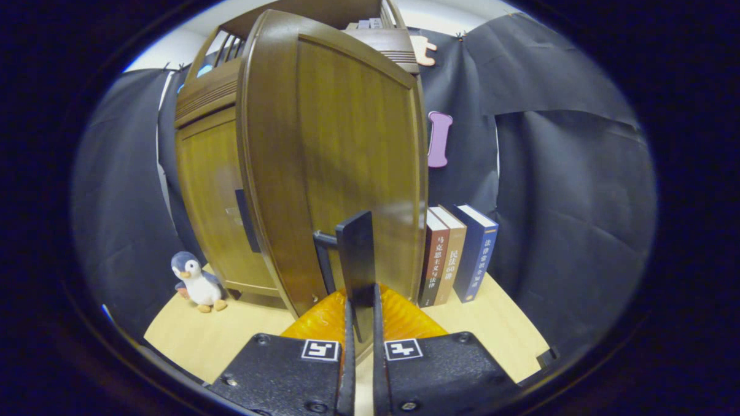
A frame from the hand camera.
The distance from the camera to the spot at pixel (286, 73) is ninety-two millimetres.
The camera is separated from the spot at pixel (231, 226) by three hundred fifty millimetres.
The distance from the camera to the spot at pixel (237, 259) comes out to three hundred eighty-two millimetres.
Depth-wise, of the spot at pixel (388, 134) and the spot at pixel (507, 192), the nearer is the spot at pixel (388, 134).
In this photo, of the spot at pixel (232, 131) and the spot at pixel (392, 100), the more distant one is the spot at pixel (232, 131).
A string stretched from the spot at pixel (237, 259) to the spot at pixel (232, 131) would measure three hundred thirty-one millimetres.
